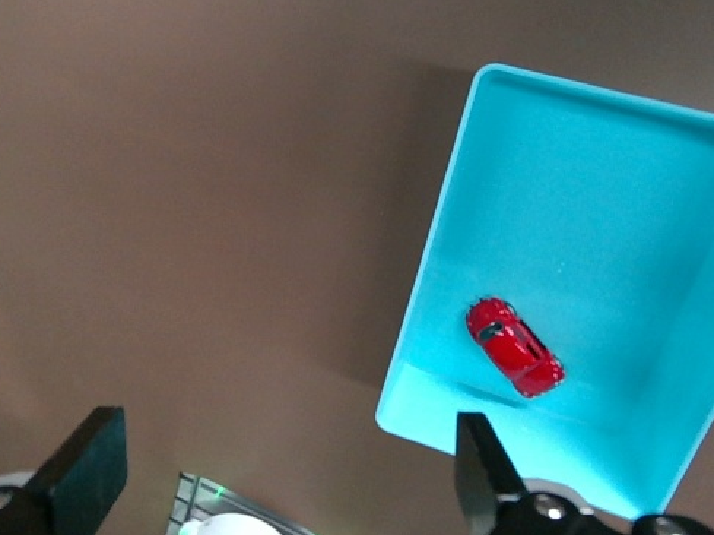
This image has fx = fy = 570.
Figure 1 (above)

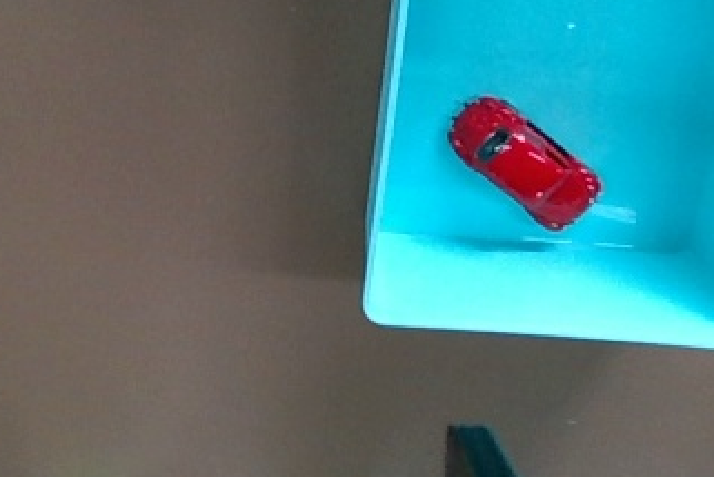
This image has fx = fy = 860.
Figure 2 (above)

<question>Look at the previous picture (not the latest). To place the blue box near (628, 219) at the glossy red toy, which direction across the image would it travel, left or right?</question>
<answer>left</answer>
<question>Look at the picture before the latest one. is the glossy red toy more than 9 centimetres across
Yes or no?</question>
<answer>no</answer>
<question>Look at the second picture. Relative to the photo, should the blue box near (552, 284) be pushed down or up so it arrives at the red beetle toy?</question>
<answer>up</answer>
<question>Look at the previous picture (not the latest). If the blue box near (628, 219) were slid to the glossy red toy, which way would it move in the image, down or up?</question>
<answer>down</answer>
